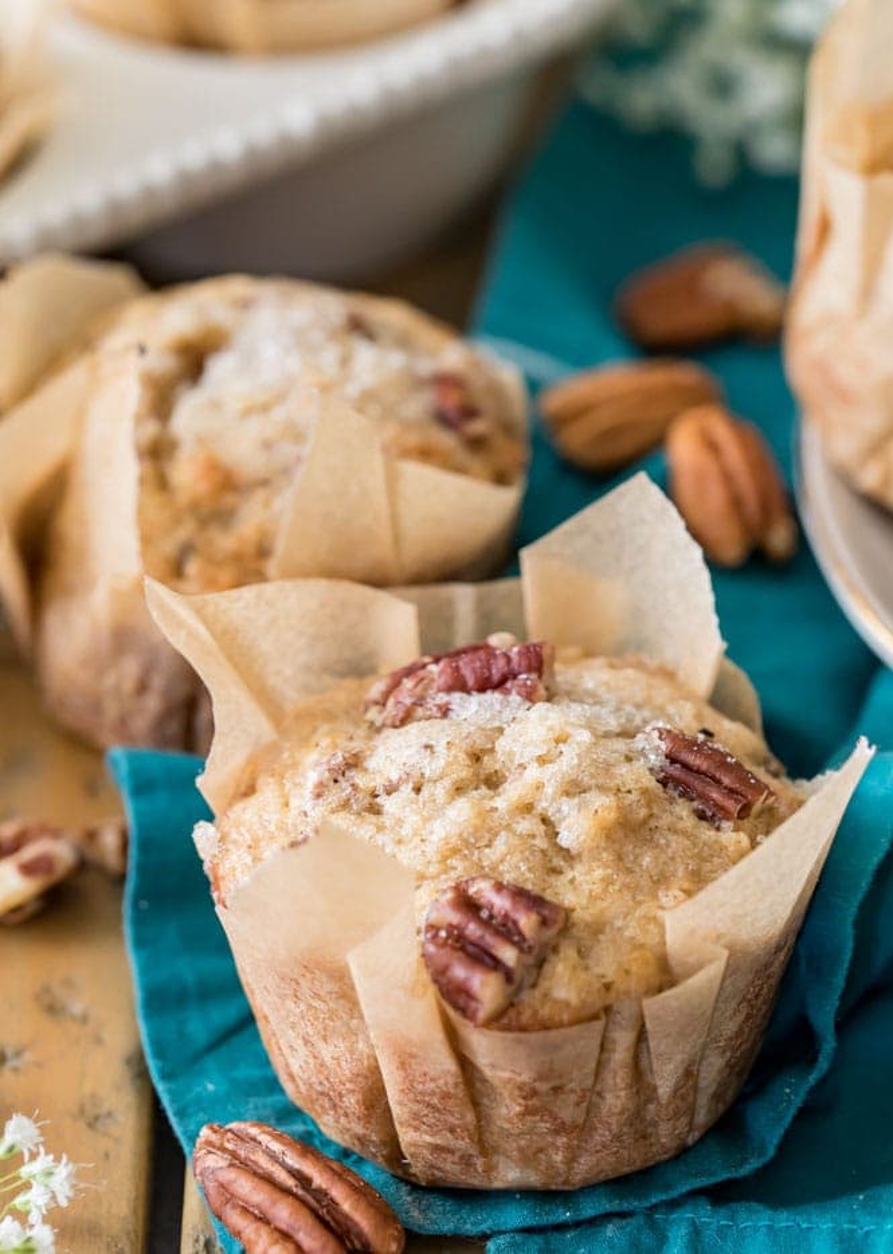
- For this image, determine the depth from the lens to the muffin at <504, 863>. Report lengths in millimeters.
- 287mm
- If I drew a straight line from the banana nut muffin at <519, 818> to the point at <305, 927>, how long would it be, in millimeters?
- 30mm
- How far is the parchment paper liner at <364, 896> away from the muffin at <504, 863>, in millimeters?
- 21mm
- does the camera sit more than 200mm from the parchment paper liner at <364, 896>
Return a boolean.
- true
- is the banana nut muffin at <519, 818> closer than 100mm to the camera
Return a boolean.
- false
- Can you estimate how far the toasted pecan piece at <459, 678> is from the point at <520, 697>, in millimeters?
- 9mm
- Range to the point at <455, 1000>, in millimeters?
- 275mm
